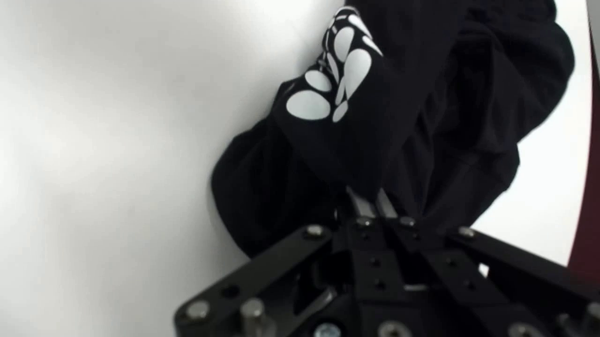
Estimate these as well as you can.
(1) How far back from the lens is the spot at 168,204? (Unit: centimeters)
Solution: 22.9
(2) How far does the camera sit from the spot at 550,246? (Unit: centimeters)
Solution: 42.0
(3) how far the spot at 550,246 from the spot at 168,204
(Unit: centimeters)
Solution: 44.3
